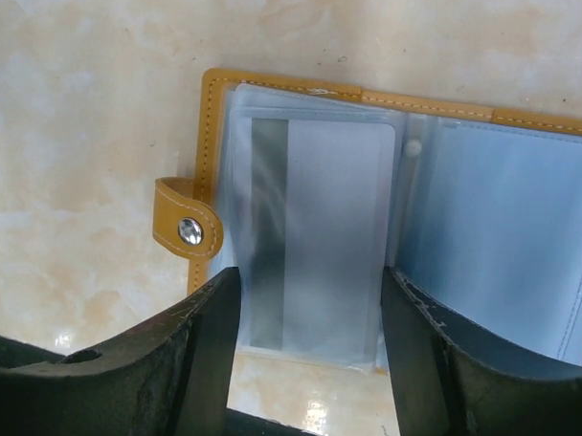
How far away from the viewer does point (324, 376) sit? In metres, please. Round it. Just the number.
0.17
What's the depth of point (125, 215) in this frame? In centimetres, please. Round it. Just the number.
18
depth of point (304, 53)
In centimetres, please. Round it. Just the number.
15
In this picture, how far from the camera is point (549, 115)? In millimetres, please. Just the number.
127
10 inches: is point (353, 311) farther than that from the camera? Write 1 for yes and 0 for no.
0
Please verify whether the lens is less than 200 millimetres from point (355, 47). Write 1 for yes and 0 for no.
1
